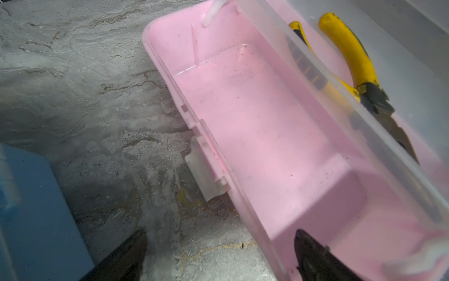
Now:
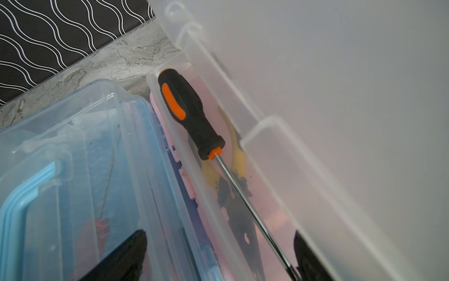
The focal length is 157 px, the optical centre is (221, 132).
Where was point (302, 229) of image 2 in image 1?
moved
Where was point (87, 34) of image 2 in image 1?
out of view
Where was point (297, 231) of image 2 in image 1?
moved
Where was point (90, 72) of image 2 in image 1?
out of view
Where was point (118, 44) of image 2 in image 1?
out of view
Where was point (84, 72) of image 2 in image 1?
out of view
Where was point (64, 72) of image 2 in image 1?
out of view
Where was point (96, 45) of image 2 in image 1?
out of view
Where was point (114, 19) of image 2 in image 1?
out of view
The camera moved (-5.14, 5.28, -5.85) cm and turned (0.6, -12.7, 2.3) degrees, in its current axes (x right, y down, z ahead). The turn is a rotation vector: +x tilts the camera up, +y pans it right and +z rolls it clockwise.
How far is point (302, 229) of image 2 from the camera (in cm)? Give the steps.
Same point in image 1: it moved, so can't triangulate
Depth ~ 8.1 cm
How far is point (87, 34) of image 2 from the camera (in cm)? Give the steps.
Same point in image 1: out of view, so can't triangulate
Depth ~ 35.4 cm
